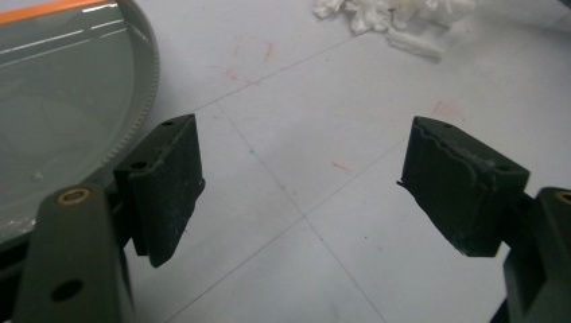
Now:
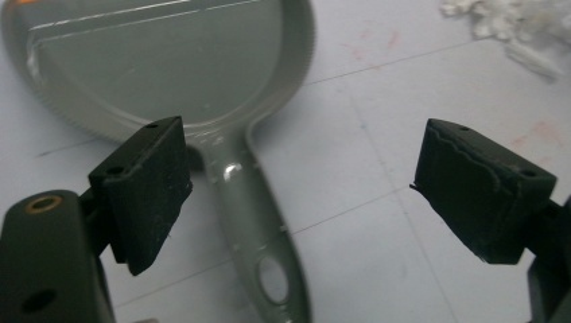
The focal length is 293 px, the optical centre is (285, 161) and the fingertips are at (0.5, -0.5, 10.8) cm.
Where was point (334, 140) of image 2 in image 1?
[219, 175]
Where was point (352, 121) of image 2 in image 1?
[236, 149]
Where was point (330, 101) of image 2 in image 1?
[207, 132]
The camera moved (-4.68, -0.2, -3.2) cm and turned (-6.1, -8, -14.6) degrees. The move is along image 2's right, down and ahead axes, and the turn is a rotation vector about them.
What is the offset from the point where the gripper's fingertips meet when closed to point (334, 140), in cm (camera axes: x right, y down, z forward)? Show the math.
Same point in image 1: (219, 175)
Lens distortion: small
Without the rotation = (219, 175) rotated by (6.1, 8, 14.6) degrees = (263, 132)
Shift in x = 263 - 334 = -71 px
Pixels from centre = 263 - 285 = -22 px
Depth = (focal length * move right - pixels from centre * move ahead) / shift = (293 * (-4.68) - (-22) * (-3.2)) / (-71) = (-1371.24 - 70.4) / (-71) = -1441.64 / (-71) = 20.3 cm
Right of the camera = (x - centre x) * depth / focal length = (334 - 285) * 20.3 / 293 = 3.4 cm
Down from the camera = (y - centre y) * depth / focal length = (140 - 161) * 20.3 / 293 = -1.5 cm
From the fingertips = (right, down, depth) - fingertips = (3.4, -1.5, 20.3) - (0.5, -0.5, 10.8) = (2.9, -1.0, 9.5) cm
Between the fingers? no
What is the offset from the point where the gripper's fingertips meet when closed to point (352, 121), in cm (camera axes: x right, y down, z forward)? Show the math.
Same point in image 1: (236, 149)
Lens distortion: small
Without the rotation = (236, 149) rotated by (6.1, 8, 14.6) degrees = (285, 111)
Shift in x = 285 - 352 = -67 px
Pixels from centre = 285 - 285 = 0 px
Depth = (focal length * move right - pixels from centre * move ahead) / shift = (293 * (-4.68) - 0 * (-3.2)) / (-67) = (-1371.24 - 0) / (-67) = -1371.24 / (-67) = 20.5 cm
Right of the camera = (x - centre x) * depth / focal length = (352 - 285) * 20.5 / 293 = 4.7 cm
Down from the camera = (y - centre y) * depth / focal length = (121 - 161) * 20.5 / 293 = -2.8 cm
From the fingertips = (right, down, depth) - fingertips = (4.7, -2.8, 20.5) - (0.5, -0.5, 10.8) = (4.2, -2.3, 9.7) cm
Between the fingers? no
